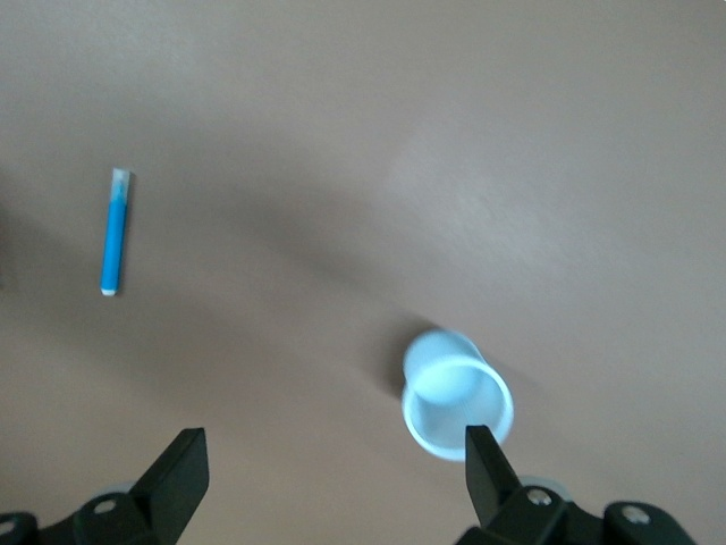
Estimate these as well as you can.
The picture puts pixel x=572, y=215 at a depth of 0.424 m.
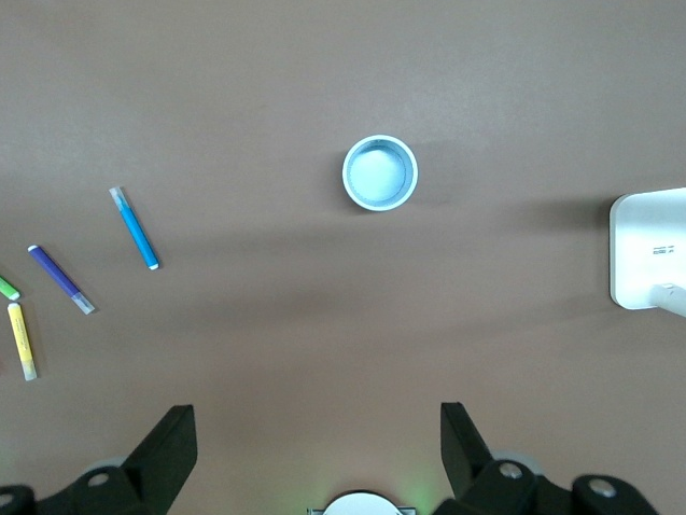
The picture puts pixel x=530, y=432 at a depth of 0.668 m.
